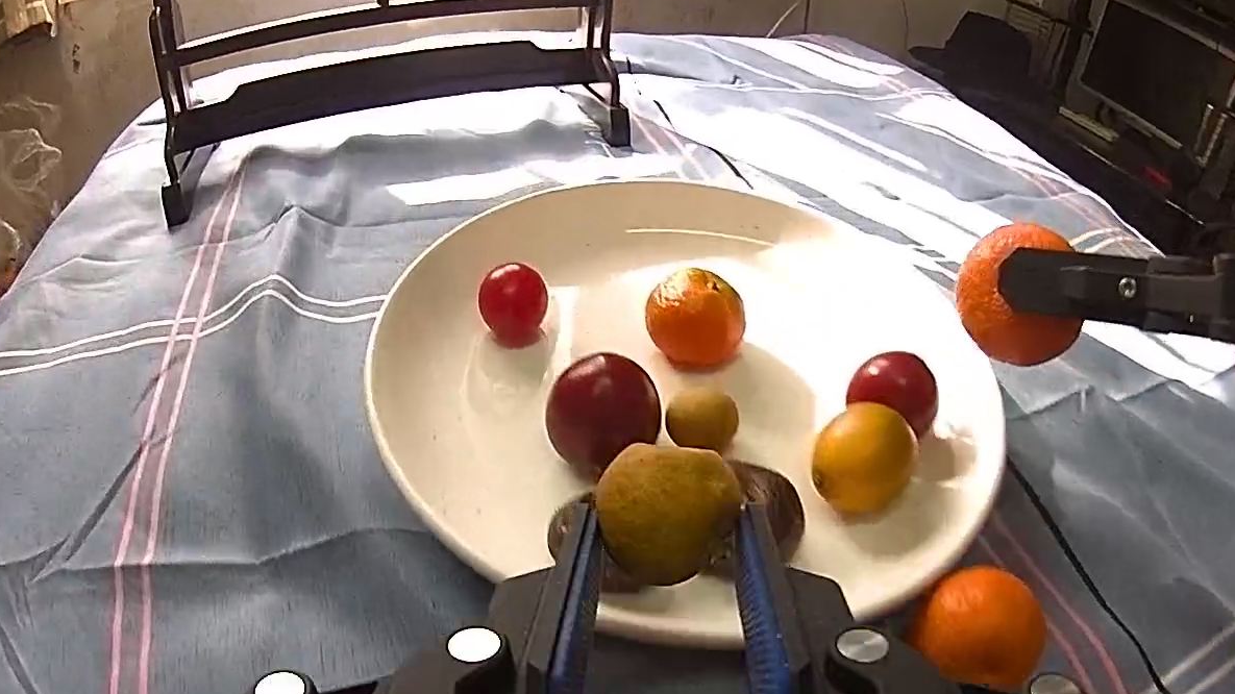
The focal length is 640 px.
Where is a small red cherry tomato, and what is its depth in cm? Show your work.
Pixel: (514, 304)
Edges: (512, 263), (512, 348)
Apparent size = 348 − 263 = 85 px
Real size ≈ 3.7 cm
Distance from the camera = focal length × real size ÷ apparent size = 640 × 3.7 ÷ 85 = 27.9 cm
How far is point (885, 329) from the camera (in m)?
0.298
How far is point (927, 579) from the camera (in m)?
0.175
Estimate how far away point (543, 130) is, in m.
0.479
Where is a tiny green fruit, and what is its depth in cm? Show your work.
Pixel: (701, 419)
Edges: (666, 411), (738, 425)
Apparent size = √((738 − 666)² + (425 − 411)²) = 73 px
Real size ≈ 2.6 cm
Distance from the camera = focal length × real size ÷ apparent size = 640 × 2.6 ÷ 73 = 22.8 cm
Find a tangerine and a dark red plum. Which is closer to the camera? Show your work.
Tangerine: pixel (696, 315), depth ≈ 26.2 cm
Dark red plum: pixel (602, 414), depth ≈ 21.3 cm
Comparison: 21.3 < 26.2
Closer to the camera: dark red plum
